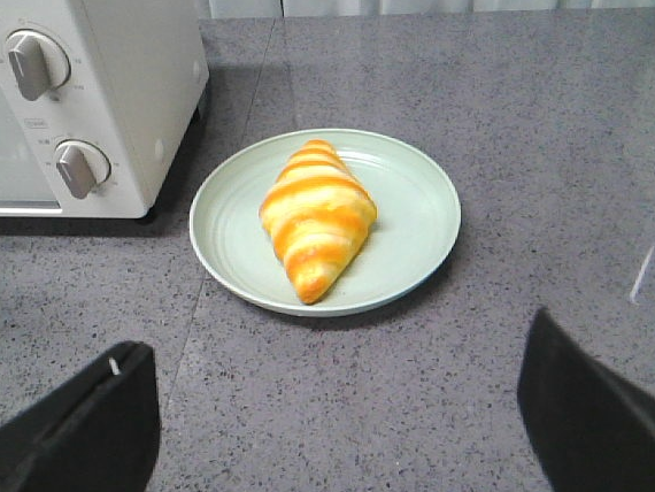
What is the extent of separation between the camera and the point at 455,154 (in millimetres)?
496

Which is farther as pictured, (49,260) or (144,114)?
(49,260)

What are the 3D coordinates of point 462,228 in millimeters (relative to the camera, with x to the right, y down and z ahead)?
(102, -14, 430)

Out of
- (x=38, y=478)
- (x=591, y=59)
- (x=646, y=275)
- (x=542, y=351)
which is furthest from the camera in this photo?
(x=591, y=59)

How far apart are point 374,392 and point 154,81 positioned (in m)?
0.269

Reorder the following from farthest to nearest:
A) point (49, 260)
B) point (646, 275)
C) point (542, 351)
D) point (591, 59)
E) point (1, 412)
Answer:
point (591, 59) → point (49, 260) → point (646, 275) → point (1, 412) → point (542, 351)

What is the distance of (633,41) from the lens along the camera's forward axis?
623mm

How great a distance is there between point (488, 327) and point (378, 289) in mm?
74

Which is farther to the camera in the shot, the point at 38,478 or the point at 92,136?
the point at 92,136

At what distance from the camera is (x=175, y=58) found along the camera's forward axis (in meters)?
0.454

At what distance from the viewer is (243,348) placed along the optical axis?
362 mm

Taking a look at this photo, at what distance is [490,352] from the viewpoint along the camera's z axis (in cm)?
35.2

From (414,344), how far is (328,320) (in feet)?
0.190

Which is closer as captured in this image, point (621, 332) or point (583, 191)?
point (621, 332)

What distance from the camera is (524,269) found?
15.68 inches

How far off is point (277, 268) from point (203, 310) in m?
0.059

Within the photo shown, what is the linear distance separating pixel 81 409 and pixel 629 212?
439mm

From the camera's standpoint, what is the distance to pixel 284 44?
26.13 inches

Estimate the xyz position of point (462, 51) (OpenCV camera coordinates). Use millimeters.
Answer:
(151, -218, 629)

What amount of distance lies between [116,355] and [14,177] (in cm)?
35.3

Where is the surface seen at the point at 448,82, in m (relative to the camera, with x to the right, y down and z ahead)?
(0.126, -0.170, 0.584)

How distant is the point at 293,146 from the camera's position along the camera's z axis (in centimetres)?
48.2

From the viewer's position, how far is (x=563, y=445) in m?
0.099
